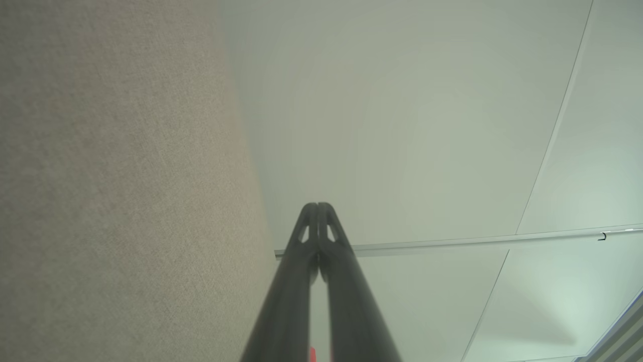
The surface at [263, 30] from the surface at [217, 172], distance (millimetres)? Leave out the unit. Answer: 521
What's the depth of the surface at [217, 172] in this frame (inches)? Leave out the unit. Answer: 11.7
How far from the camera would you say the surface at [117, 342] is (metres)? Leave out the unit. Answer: 0.153
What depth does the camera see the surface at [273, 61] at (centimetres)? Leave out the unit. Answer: 66.9
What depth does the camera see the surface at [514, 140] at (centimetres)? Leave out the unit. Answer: 72.4
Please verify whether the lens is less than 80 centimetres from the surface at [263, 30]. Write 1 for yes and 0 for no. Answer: 1
